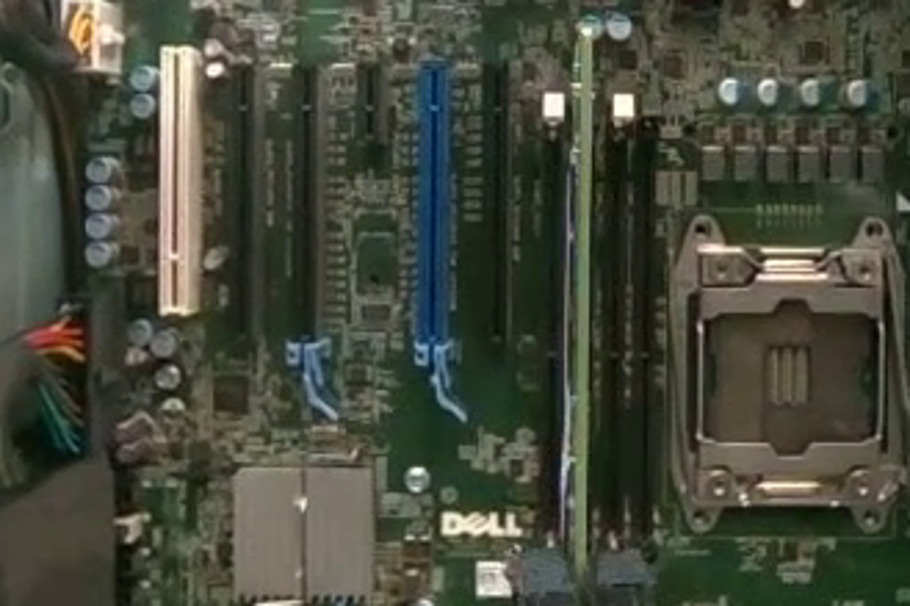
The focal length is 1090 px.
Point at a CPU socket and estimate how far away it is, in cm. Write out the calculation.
Location: (792, 408)
Endpoints: (789, 506), (793, 246)
Span in pixels = √((793 - 789)² + (506 - 246)²) = 260 px
True span ≈ 8.4 cm
Depth = focal length · true span / span in pixels = 1090 · 8.4 / 260 = 35.2 cm
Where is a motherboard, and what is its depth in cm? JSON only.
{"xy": [515, 247], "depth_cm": 35.8}
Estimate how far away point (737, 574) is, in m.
0.357
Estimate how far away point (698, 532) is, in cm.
35.7
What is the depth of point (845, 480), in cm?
35.3
